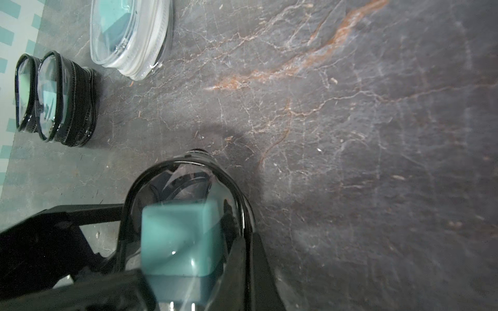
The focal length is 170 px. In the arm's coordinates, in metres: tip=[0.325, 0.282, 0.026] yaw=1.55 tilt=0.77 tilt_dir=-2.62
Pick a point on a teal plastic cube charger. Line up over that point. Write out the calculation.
Teal plastic cube charger: pixel (183, 236)
Going straight down, the gripper lands at: (257, 241)
Gap right in the image ≈ -0.025 m
Gap up in the image ≈ 0.008 m
Image right, in the arm's axes = (cos(yaw), sin(yaw)) = (cos(1.55), sin(1.55)) = (0.021, 1.000)
Image up, in the arm's axes = (-sin(yaw), cos(yaw)) = (-1.000, 0.021)
Move = gap right · image right + gap up · image up = -0.025 · (0.021, 1.000) + 0.008 · (-1.000, 0.021) = (-0.009, -0.025) m
New position = tip + move = (0.325, 0.282) + (-0.009, -0.025) = (0.316, 0.257) m
Distance to move = √((-0.009)² + (-0.025)²) = 0.027 m
Lined up before the move (within 0.02 m)? 0.027 ≥ 0.02, so no
